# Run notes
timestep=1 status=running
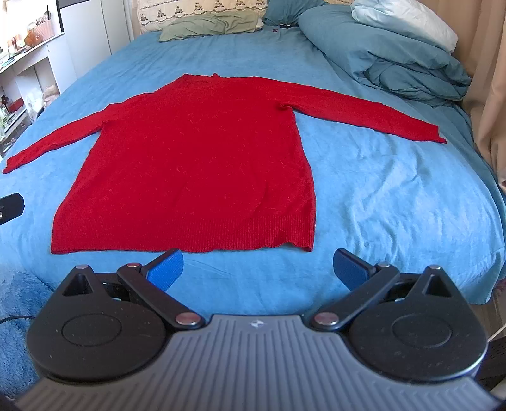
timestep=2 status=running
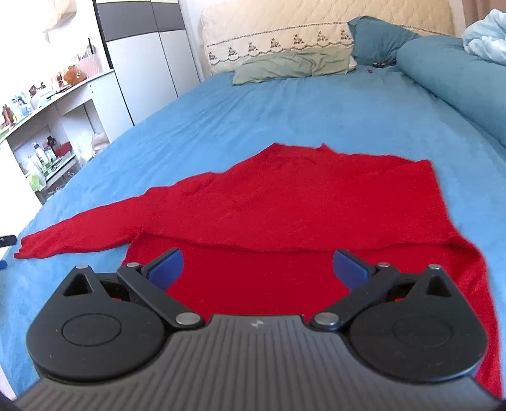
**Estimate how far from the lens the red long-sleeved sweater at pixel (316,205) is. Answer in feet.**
I'd estimate 1.0ft.

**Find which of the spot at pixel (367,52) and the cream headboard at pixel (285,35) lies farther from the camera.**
The cream headboard at pixel (285,35), by depth.

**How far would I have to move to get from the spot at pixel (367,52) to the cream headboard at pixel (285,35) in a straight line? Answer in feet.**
They're about 1.8ft apart.

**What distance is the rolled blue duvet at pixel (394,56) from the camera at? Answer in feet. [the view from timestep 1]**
Close to 1.8ft.

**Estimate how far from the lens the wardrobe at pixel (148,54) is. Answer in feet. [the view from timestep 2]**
Its depth is about 3.6ft.

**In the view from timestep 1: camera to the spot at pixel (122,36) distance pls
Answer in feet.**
4.2ft.

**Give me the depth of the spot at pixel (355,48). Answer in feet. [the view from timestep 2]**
Somewhere near 3.6ft.

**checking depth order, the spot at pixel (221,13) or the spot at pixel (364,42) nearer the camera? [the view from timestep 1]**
The spot at pixel (364,42) is closer to the camera.

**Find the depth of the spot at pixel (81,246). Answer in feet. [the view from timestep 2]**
It's roughly 1.1ft from the lens.

